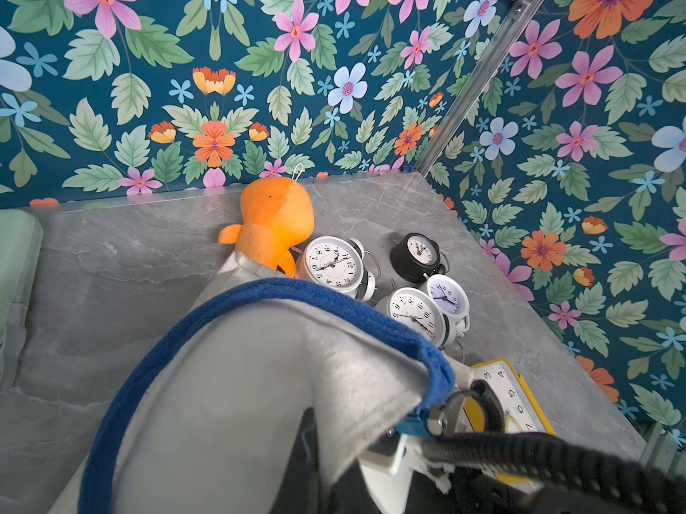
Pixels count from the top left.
What distance separates the spot at (488, 303) from the camera? Use m. Leave out the unit.
=> 0.625
Which is the more faraway one, the spot at (508, 189) or the spot at (84, 213)?
=> spot at (508, 189)
Is the distance from the camera to the spot at (548, 146) greater than the distance to the spot at (81, 248)? Write 1 for yes and 0 for no.
=> 1
Relative to the spot at (55, 22), how far back does the spot at (449, 301) sit? Use m. Leave out the unit.
=> 0.228
Distance between the spot at (488, 303) and the spot at (508, 189) please
Use m. Leave out the unit.
=> 0.256
Quick check: how far is the spot at (84, 213) from the spot at (449, 301)? Use m. Leave out the unit.
=> 0.607
How far from the spot at (548, 146) is the spot at (55, 22)? Use m. Leave out the unit.
=> 0.793
